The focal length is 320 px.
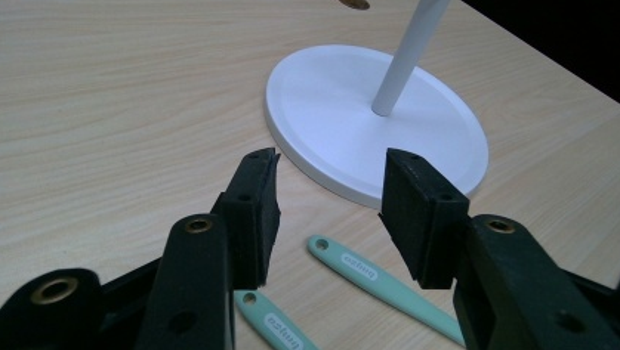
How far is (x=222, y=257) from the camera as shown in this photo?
64 millimetres

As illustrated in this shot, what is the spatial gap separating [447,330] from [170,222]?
0.175 m

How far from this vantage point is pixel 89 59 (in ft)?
0.875

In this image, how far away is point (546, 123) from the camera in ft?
1.218

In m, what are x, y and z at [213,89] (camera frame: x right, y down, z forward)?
(-0.083, -0.074, 0.278)

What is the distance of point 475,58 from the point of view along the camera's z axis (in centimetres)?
43.9

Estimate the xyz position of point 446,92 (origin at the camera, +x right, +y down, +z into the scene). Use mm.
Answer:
(144, -87, 338)

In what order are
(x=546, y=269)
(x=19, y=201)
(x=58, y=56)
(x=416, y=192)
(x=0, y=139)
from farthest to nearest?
(x=58, y=56) > (x=0, y=139) > (x=19, y=201) > (x=416, y=192) > (x=546, y=269)

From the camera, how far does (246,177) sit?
0.296 feet

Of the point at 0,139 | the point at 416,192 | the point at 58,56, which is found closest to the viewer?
the point at 416,192

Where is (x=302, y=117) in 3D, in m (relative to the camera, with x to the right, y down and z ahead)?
(-0.006, -0.047, 0.264)

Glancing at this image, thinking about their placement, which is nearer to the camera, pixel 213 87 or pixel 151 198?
pixel 151 198

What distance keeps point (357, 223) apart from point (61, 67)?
0.858 ft

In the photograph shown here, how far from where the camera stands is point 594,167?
0.335m

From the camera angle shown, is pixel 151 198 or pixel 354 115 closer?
pixel 151 198

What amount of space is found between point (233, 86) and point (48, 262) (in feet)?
0.609

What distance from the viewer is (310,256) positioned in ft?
0.655

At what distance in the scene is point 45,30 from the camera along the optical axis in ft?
0.910

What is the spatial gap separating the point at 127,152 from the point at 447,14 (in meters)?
0.529

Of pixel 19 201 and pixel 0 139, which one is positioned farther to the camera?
pixel 0 139

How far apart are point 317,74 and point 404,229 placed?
24.1 cm

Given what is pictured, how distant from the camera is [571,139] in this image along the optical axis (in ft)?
1.181

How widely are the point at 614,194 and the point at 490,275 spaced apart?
1.192 feet
